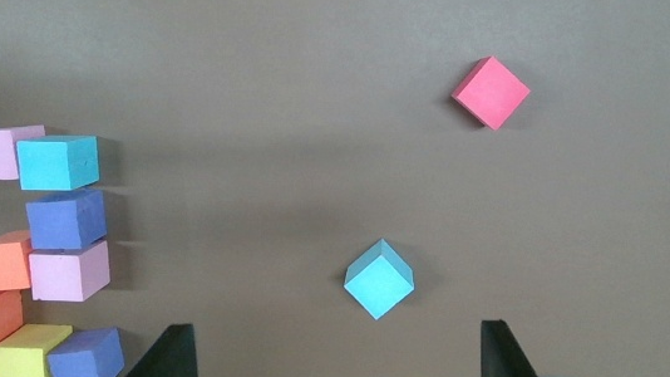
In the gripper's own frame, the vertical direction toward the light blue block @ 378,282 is down.
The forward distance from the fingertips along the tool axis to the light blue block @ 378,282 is 0.399 meters.
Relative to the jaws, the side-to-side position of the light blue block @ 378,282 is 0.022 meters right.
